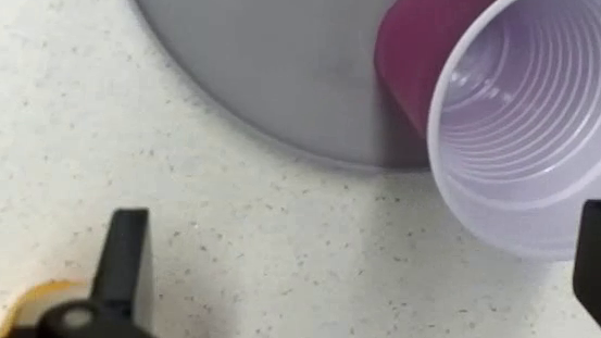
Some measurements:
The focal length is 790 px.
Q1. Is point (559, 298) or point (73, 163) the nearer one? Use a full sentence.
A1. Measured from the camera, the closer of point (559, 298) and point (73, 163) is point (73, 163).

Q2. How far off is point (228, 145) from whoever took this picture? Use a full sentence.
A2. The distance from the camera to point (228, 145) is 0.355 metres.

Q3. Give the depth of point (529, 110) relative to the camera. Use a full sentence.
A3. In this image, the depth of point (529, 110) is roughly 0.331 metres.

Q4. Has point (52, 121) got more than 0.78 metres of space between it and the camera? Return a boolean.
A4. False

